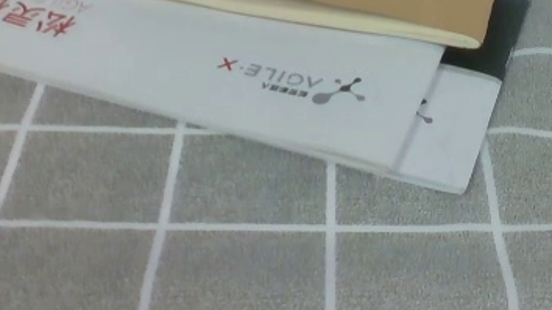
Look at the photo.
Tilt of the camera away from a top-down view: 43 degrees
